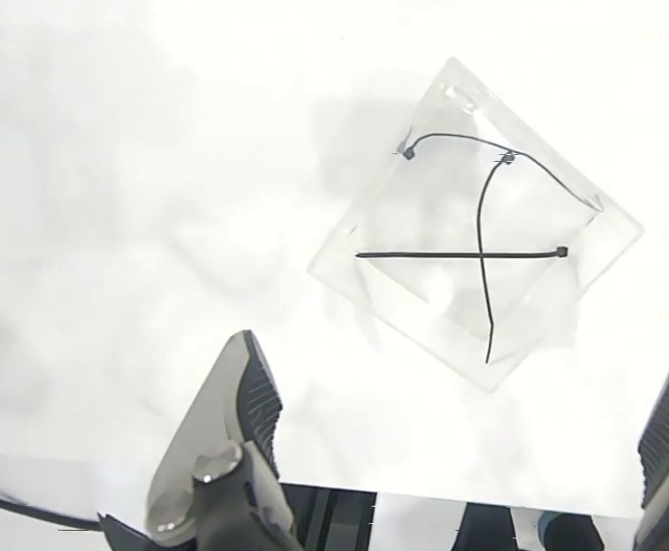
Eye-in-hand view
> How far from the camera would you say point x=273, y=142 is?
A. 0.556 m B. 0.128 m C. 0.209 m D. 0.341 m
C
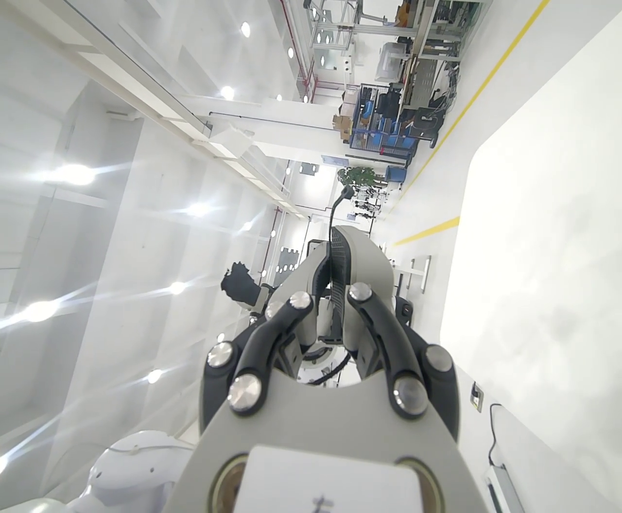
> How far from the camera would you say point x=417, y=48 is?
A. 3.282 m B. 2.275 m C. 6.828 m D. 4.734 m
A
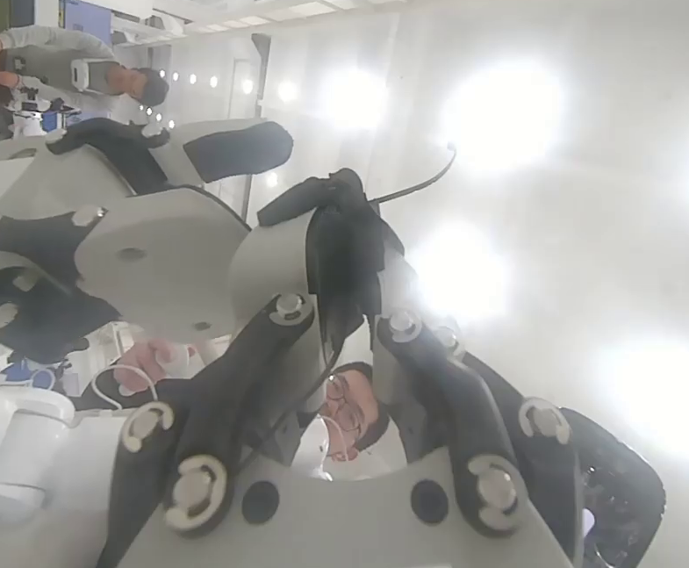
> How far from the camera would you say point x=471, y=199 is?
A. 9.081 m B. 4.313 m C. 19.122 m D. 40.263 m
B
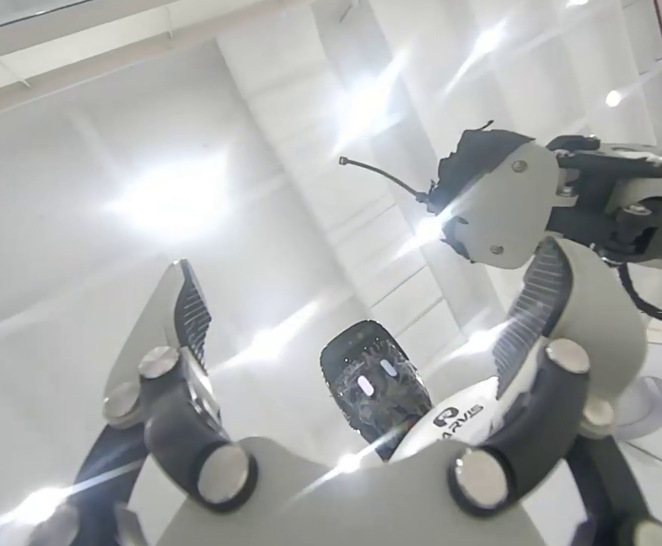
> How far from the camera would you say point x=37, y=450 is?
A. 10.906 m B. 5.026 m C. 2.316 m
C
